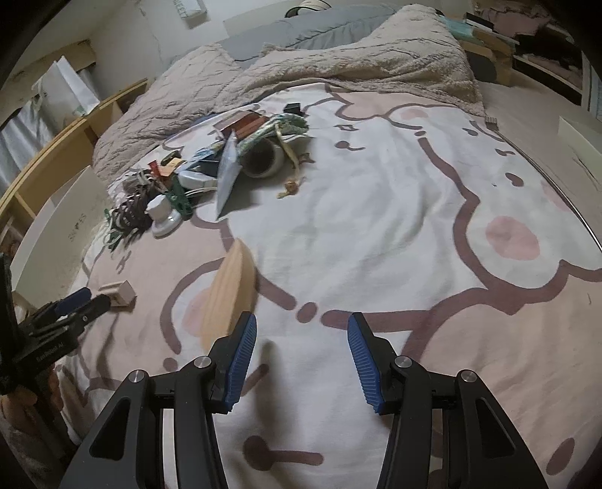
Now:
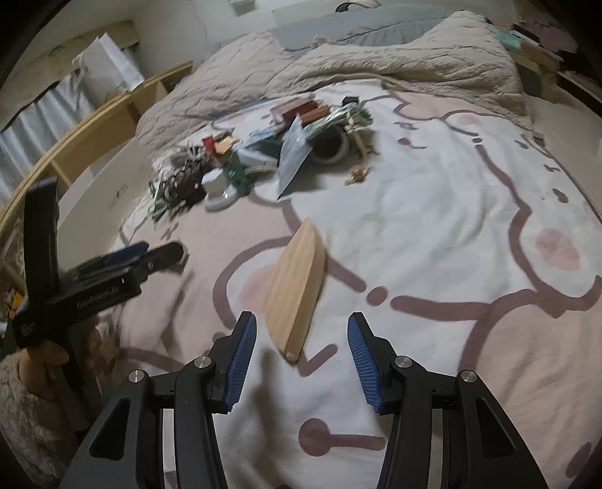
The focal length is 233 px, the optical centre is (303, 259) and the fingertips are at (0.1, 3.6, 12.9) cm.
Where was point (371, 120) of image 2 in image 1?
[306, 127]
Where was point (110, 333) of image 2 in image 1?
[65, 373]
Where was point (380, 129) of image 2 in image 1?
[318, 135]
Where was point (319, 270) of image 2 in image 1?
[250, 291]
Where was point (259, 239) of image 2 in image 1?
[199, 263]
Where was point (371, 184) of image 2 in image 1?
[304, 195]
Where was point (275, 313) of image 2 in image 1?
[208, 337]
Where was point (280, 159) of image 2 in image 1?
[217, 178]
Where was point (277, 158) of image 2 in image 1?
[215, 177]
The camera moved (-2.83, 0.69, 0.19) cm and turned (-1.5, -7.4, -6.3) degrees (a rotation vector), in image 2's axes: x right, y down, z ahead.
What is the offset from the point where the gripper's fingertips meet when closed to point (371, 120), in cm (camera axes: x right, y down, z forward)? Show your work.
Same point in image 1: (306, 127)
Lens distortion: too large to triangulate
Depth by eye ≈ 23.0 cm
Right of the camera ≈ 8.0 cm
Down from the camera ≈ -16.3 cm
Offset = (right, down, depth) − fingertips = (8.0, -16.3, 23.0) − (0.1, 3.6, 12.9) = (7.9, -19.9, 10.1) cm
Is that point where the fingertips would close? no
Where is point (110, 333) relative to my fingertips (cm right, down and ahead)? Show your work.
Same point in image 1: (65, 373)
Lens distortion: too large to triangulate
Depth by eye ≈ 18.5 cm
Right of the camera ≈ -21.7 cm
Down from the camera ≈ 8.4 cm
Offset = (right, down, depth) − fingertips = (-21.7, 8.4, 18.5) − (0.1, 3.6, 12.9) = (-21.8, 4.8, 5.6) cm
Is that point where the fingertips would close? no
